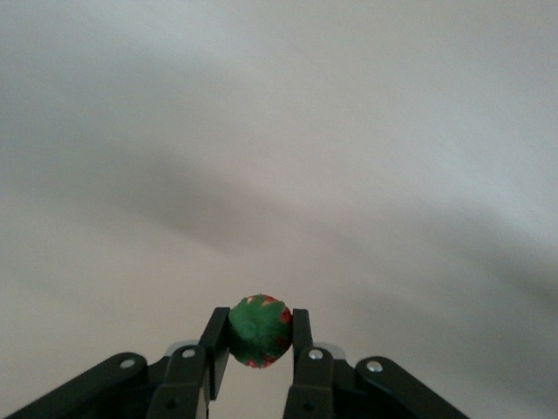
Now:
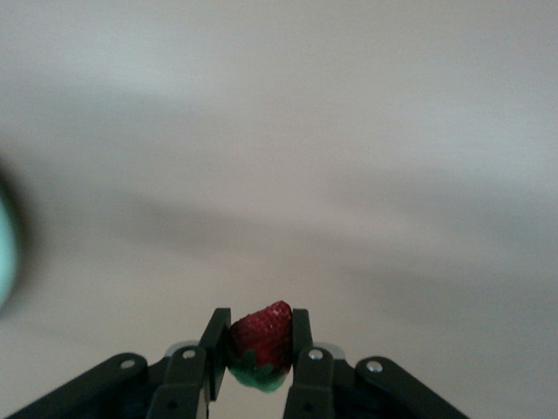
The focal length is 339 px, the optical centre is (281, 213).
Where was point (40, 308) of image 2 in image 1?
out of view
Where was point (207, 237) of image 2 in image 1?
[96, 99]
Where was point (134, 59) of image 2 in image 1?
out of view
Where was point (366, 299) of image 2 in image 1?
[262, 215]
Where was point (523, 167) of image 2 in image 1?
[461, 98]
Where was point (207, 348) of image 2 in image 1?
on the gripper
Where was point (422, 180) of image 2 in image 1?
[350, 86]
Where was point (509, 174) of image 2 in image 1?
[445, 102]
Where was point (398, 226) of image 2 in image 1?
[312, 135]
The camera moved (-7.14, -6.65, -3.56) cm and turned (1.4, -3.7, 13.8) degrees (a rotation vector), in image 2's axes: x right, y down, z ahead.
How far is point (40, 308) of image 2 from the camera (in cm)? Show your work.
In image 1: out of view, so can't triangulate
Depth: about 32.5 cm
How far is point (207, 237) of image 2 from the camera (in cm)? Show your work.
In image 1: (96, 99)
Lens distortion: small
With the camera's turn undone = (96, 99) rotated by (-1.4, 3.7, -13.8) degrees = (105, 155)
Parallax in x = 105 - 207 = -102 px
Pixels from centre = 105 - 281 = -176 px
Depth = (focal length * move right - pixels from centre * move ahead) / parallax = (339 * (-7.14) - (-176) * (-3.56)) / (-102) = (-2420.46 - 626.56) / (-102) = -3047.02 / (-102) = 29.9 cm
